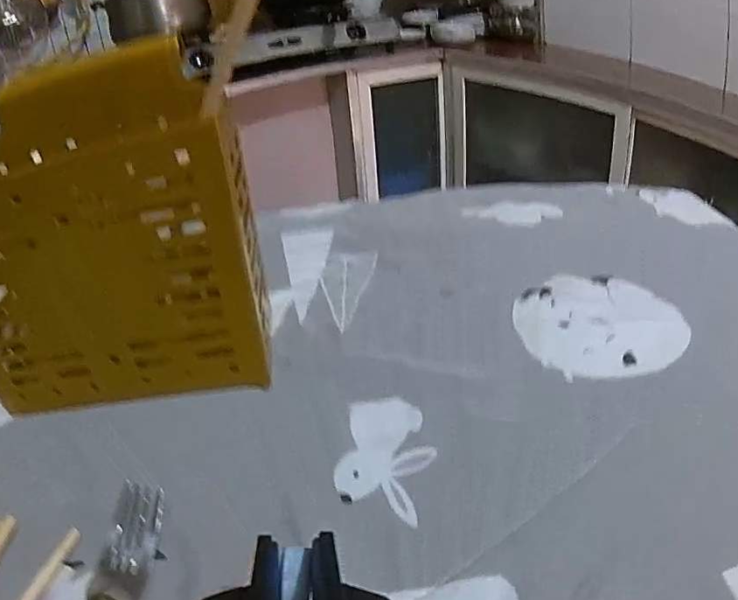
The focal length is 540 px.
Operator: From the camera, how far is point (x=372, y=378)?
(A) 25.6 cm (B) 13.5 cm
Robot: (A) 25.6 cm
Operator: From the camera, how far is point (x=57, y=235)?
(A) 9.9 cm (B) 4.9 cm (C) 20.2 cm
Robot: (C) 20.2 cm
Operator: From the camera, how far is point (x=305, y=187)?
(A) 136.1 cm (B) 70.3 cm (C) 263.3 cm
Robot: (A) 136.1 cm
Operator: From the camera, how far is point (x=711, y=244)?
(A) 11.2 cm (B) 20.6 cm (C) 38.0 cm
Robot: (C) 38.0 cm
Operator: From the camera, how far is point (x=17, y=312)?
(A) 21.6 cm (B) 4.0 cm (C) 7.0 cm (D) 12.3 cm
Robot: (A) 21.6 cm
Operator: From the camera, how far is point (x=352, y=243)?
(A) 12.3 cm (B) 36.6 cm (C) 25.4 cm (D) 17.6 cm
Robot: (B) 36.6 cm
